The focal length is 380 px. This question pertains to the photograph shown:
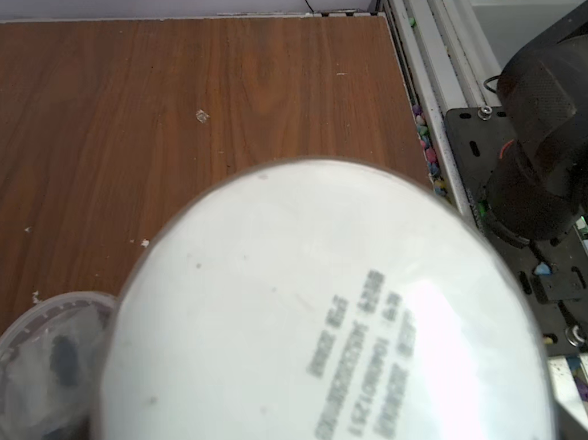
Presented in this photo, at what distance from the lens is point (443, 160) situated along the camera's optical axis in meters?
0.314

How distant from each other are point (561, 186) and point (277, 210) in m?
0.184

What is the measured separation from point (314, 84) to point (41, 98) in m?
0.246

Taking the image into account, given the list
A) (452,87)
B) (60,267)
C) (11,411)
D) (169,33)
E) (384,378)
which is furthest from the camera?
(169,33)

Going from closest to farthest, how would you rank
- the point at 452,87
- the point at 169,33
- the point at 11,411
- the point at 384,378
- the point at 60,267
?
the point at 384,378
the point at 11,411
the point at 60,267
the point at 452,87
the point at 169,33

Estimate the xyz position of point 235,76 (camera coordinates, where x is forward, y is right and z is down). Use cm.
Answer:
(36.1, -5.5, -13.0)

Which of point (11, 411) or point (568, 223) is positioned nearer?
point (11, 411)

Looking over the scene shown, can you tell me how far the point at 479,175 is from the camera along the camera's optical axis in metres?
0.295

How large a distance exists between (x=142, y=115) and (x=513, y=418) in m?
0.345

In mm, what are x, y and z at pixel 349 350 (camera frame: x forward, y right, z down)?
(67, 10, 20)

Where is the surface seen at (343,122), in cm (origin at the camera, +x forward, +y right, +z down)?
(33.6, 4.5, -8.3)

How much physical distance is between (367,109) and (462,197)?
0.113m

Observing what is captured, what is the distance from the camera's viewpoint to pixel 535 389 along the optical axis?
0.204 ft

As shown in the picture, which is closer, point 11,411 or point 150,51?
point 11,411

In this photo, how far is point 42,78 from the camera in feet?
1.180

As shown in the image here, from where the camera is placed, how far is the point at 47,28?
0.392 meters

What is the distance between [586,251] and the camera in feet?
0.887

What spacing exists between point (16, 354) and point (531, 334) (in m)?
0.215

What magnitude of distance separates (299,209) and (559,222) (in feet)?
0.772

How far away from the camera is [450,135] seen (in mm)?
318

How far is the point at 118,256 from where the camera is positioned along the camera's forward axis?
0.282 m

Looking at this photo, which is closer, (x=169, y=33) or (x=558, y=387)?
(x=558, y=387)

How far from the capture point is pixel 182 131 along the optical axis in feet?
1.088
